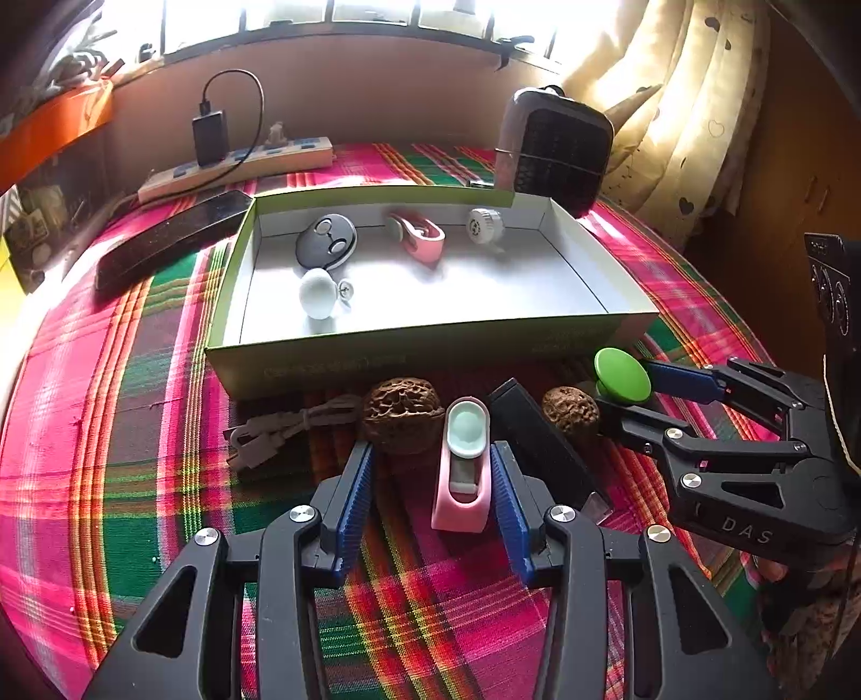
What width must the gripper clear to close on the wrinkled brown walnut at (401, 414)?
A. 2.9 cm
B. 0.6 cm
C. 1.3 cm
A.
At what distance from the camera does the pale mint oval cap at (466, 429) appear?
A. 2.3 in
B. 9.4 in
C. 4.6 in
C.
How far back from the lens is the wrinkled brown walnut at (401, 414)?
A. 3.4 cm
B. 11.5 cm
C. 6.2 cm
B.
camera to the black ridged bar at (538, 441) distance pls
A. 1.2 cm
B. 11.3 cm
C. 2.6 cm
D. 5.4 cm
B.
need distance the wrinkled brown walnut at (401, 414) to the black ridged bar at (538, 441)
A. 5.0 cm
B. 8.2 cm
A.
